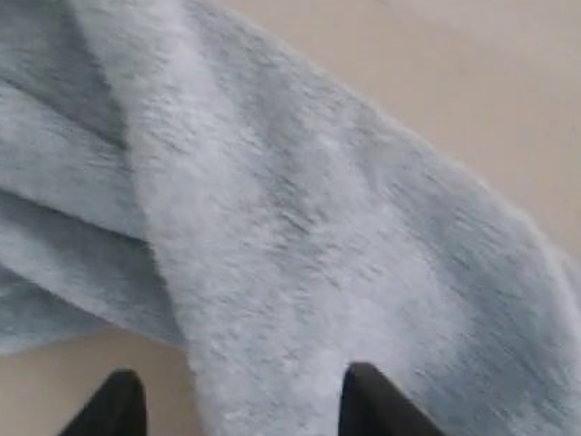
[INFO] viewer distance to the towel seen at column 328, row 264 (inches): 7.9
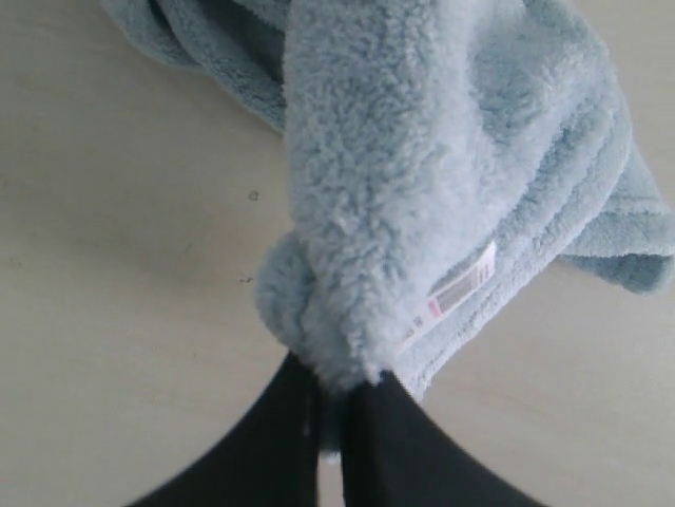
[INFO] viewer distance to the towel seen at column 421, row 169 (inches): 4.3
